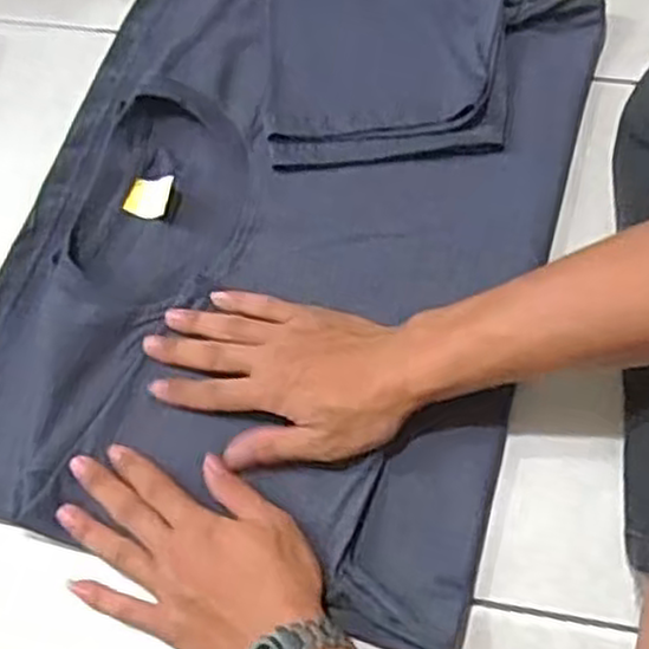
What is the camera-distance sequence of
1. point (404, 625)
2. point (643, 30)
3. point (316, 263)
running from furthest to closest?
point (643, 30), point (316, 263), point (404, 625)

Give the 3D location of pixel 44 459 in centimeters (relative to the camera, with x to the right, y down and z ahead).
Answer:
(-18.0, 8.6, 55.2)

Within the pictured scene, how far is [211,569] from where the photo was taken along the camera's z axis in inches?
20.02

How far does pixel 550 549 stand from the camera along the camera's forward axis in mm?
548

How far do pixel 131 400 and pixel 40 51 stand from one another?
0.308 metres

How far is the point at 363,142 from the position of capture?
2.085 ft

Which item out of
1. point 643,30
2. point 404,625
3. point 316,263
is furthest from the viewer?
point 643,30

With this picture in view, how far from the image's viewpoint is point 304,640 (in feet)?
1.525

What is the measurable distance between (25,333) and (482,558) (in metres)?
0.337

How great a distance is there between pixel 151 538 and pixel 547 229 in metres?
0.341

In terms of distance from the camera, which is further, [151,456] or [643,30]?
[643,30]

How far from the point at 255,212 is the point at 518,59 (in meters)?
0.233

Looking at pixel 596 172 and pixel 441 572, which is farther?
pixel 596 172

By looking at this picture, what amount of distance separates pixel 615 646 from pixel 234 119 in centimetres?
44.0

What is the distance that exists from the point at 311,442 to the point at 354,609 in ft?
0.336

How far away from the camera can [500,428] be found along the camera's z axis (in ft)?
1.833

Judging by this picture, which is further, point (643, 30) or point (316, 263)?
point (643, 30)

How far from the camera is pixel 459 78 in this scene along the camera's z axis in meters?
0.645

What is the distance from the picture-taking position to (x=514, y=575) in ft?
1.782

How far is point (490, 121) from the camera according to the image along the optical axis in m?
0.636

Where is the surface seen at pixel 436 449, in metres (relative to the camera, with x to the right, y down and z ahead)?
(0.072, 0.080, 0.556)

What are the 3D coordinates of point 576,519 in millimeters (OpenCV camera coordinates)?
(160, 124, 554)

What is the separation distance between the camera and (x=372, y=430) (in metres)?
0.528
